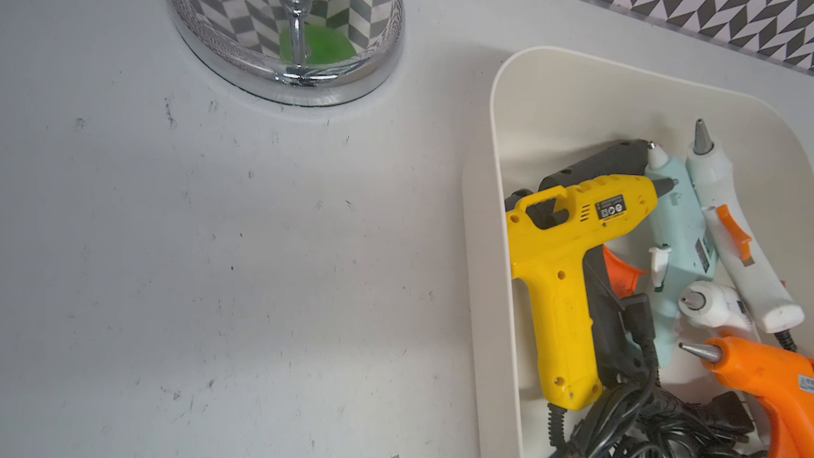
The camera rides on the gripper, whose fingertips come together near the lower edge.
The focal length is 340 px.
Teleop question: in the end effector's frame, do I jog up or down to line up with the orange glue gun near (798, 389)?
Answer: down
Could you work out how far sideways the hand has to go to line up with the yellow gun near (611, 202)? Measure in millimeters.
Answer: 110 right
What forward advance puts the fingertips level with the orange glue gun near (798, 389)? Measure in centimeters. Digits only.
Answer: 8.4
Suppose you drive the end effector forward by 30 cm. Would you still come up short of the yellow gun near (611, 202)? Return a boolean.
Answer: False
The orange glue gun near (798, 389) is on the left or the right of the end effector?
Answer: right
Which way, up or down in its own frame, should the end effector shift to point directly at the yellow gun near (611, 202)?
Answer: up
